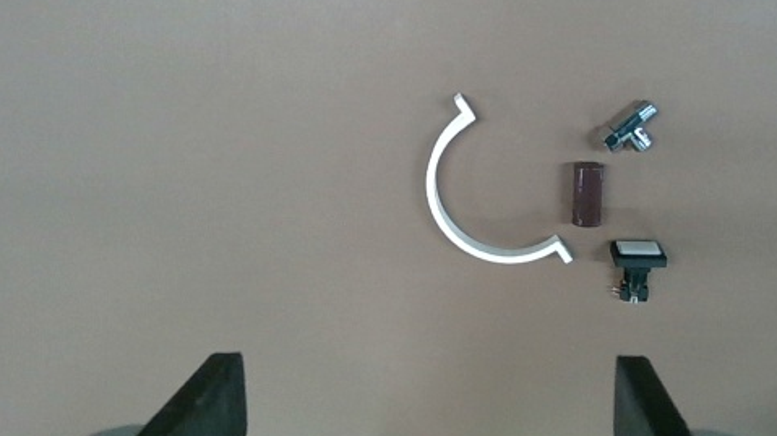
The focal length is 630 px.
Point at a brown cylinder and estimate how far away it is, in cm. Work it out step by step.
Pixel: (588, 172)
Endpoints: (588, 162), (588, 226)
Size in the image = 226 - 162 = 64 px
Physical size ≈ 6.3 cm
Distance = focal length × physical size / size in the image = 630 × 6.3 / 64 = 62.0 cm
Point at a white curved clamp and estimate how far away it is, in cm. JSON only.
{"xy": [552, 245], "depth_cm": 62.8}
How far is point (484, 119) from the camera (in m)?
0.624
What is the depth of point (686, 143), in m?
0.623
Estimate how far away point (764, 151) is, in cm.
62.3
